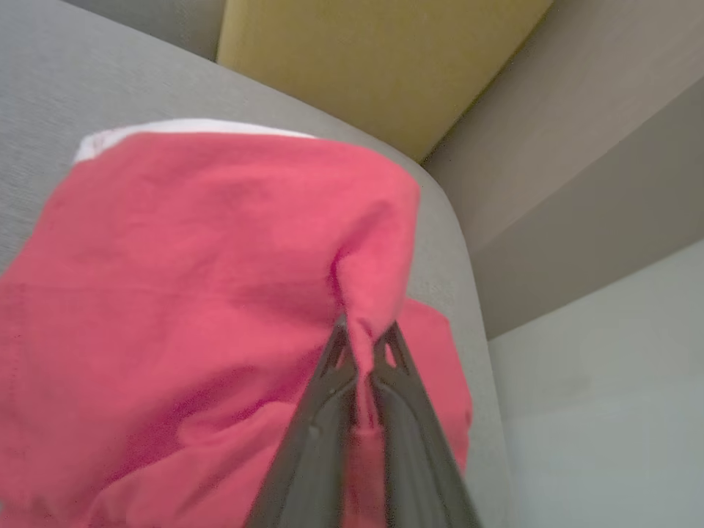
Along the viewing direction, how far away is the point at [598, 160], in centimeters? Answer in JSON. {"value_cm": 32.3}
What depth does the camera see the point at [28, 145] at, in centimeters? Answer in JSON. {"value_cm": 20.6}
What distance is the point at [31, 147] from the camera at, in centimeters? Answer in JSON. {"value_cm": 20.6}
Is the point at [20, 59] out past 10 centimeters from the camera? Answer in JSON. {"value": true}
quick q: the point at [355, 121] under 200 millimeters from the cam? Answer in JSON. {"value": false}
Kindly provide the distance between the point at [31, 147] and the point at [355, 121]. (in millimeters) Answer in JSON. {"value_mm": 338}
